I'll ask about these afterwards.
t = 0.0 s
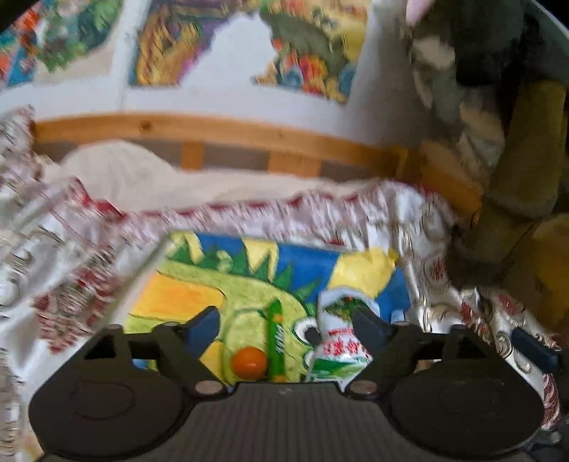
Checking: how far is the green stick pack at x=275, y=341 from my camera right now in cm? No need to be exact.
27
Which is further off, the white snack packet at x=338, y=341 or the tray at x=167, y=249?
tray
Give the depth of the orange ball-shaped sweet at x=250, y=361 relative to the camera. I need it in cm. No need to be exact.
23
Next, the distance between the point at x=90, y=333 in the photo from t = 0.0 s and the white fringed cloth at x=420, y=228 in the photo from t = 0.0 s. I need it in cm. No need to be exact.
52
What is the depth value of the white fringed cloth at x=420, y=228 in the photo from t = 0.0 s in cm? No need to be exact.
43
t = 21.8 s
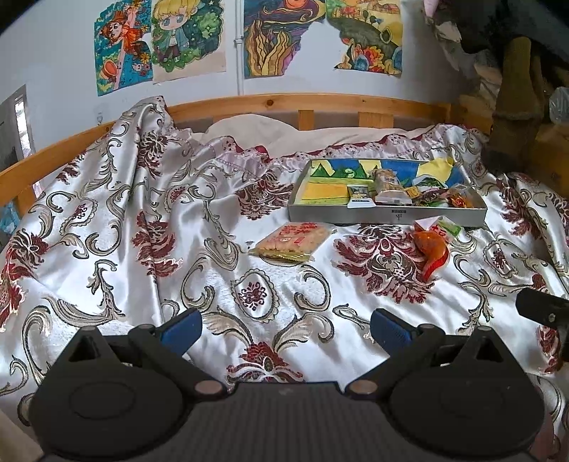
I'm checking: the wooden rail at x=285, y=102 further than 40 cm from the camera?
yes
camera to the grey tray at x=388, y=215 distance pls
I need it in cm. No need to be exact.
40
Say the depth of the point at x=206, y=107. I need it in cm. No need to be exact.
70
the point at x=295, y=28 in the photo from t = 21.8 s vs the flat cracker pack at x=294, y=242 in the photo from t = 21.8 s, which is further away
point at x=295, y=28 in the photo from t = 21.8 s
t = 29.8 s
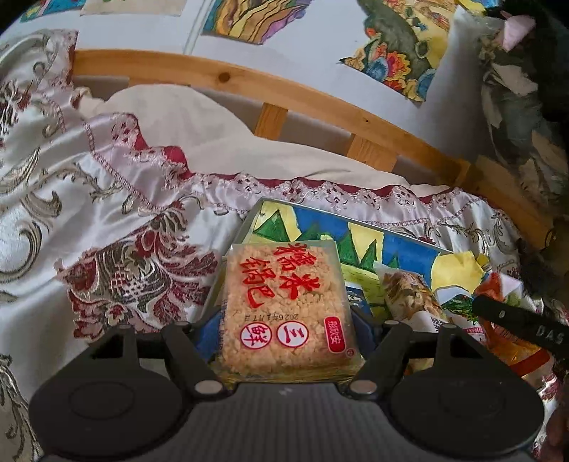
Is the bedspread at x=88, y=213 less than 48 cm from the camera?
yes
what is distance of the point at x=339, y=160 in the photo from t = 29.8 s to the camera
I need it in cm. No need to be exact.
45
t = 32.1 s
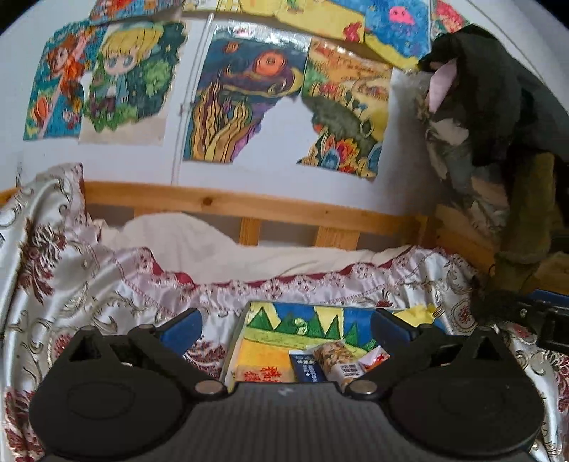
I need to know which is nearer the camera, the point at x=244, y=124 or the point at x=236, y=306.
point at x=236, y=306
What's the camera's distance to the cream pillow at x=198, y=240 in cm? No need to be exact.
55
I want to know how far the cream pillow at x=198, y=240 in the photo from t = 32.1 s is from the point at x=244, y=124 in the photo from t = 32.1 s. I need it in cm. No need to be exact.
31
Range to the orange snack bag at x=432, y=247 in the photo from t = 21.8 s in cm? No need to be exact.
34
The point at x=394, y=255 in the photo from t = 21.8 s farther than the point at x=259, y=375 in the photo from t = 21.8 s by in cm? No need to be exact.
16
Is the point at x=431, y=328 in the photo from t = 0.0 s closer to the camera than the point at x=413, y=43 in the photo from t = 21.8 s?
yes
